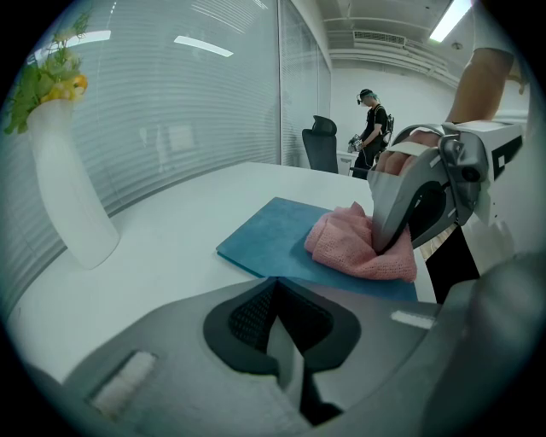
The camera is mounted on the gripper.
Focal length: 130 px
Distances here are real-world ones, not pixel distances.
[INFO] measured distance the spot at pixel column 345, row 245 to the spot at pixel column 230, row 225: 16.2 cm
[INFO] depth reading for the spot at pixel column 322, row 132: 102.1 cm
[INFO] front-most of the spot at pixel column 324, row 120, the spot at pixel column 230, row 225: The spot at pixel column 230, row 225
[INFO] depth gap the spot at pixel column 217, row 119 vs the spot at pixel column 349, row 261: 31.6 cm
[INFO] distance from the spot at pixel column 349, row 261 to the spot at pixel column 324, row 120: 131.0 cm
[INFO] the spot at pixel column 322, row 132–the spot at pixel column 217, row 257 distance: 130.3 cm
